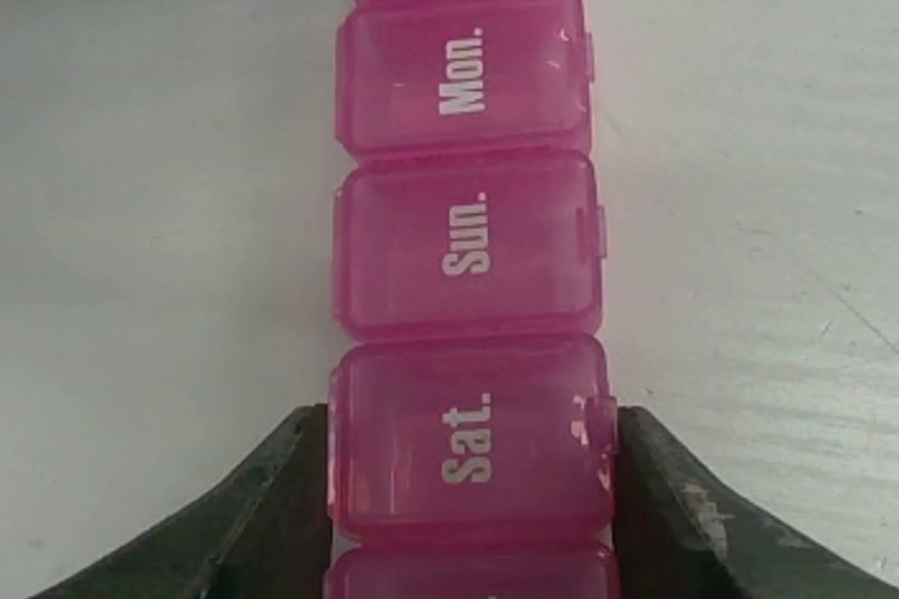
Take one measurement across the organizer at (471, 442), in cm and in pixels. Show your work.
Real size ≈ 2.7 cm
Edge pixels: (472, 343), (472, 544)
Size in pixels = 544 − 343 = 201 px
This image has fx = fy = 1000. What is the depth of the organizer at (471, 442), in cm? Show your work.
Distance = focal length × real size ÷ size in pixels = 1000 × 2.7 ÷ 201 = 13.4 cm
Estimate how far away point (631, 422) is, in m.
0.135
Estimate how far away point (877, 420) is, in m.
0.148
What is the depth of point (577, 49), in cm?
15.2
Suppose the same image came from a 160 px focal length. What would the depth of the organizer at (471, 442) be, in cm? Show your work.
Distance = focal length × real size ÷ size in pixels = 160 × 2.7 ÷ 201 = 2.1 cm
